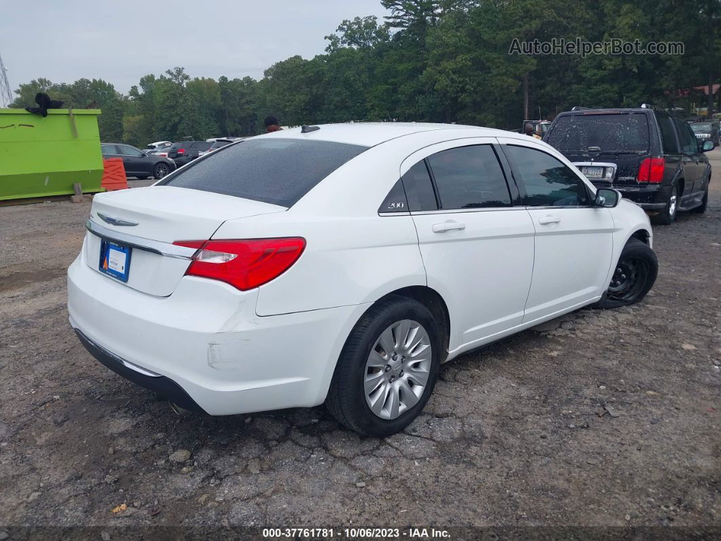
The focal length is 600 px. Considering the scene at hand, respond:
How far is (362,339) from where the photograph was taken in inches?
112

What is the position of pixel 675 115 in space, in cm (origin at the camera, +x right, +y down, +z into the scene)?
(529, -261, 1002)

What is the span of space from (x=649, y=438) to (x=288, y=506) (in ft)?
6.31

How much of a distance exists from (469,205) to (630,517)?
1811 mm

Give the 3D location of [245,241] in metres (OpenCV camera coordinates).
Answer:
(-0.50, -0.13, 2.56)

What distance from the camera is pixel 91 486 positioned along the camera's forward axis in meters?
2.73

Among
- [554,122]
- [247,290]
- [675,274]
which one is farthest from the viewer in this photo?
[554,122]

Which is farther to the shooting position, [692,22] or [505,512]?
[692,22]

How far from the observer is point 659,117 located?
889 centimetres

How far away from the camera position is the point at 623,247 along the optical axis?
498cm

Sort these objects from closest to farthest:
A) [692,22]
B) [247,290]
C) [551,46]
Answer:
1. [247,290]
2. [692,22]
3. [551,46]

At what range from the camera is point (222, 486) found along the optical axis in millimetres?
2736

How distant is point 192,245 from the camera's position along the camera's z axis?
261 cm

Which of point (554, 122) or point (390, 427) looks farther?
point (554, 122)

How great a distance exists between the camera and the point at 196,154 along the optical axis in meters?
29.0

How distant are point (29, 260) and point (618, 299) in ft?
22.9

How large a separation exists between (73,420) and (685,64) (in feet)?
180

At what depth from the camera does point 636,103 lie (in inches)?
1928

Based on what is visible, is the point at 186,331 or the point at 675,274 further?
the point at 675,274

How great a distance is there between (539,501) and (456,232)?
1430 mm

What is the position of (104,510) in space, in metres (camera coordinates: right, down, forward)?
(-1.10, 1.03, 2.57)

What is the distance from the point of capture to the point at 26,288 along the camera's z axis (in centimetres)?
623

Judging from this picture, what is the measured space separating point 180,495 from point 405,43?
70.1 meters
